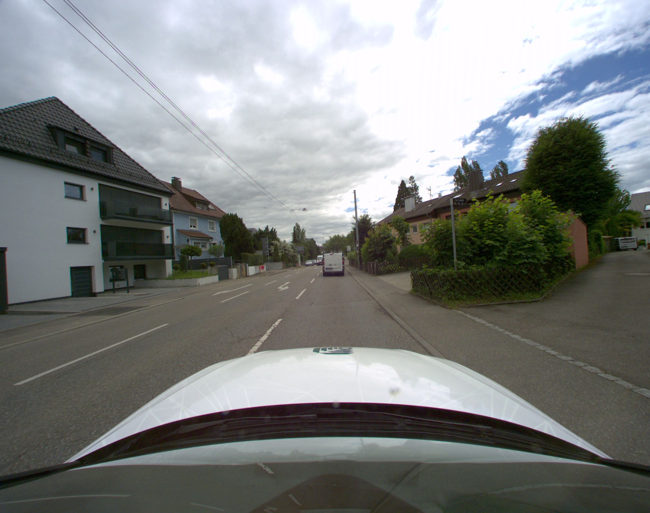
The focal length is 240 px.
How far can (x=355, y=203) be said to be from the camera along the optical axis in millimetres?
26119

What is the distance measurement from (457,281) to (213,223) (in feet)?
106

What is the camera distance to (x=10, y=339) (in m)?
5.77

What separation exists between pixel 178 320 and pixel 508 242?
9642 millimetres

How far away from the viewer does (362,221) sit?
26.9 meters

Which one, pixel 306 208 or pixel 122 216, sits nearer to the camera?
pixel 122 216

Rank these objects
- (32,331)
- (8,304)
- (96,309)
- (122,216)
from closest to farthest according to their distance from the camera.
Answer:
1. (32,331)
2. (96,309)
3. (8,304)
4. (122,216)

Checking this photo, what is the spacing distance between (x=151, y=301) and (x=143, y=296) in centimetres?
244

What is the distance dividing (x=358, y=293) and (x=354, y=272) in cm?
1205

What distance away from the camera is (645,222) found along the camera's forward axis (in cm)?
3820

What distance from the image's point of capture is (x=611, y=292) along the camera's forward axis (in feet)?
21.0

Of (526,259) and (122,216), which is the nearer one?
(526,259)

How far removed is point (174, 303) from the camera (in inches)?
397

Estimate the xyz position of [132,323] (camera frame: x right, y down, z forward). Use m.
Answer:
(-5.58, 1.91, 6.87)

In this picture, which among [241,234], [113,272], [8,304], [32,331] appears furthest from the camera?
[241,234]

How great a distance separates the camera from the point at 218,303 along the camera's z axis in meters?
9.21

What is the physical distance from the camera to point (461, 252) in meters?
7.41

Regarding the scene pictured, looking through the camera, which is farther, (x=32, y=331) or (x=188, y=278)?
(x=188, y=278)

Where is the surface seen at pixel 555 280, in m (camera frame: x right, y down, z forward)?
(7.46, 0.83, 8.03)

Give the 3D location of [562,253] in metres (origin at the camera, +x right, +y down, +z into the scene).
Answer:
(8.89, -0.04, 9.29)

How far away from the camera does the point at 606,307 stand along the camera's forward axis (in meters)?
5.18

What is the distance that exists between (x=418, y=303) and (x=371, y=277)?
32.3ft

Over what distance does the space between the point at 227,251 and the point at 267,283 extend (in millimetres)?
15704
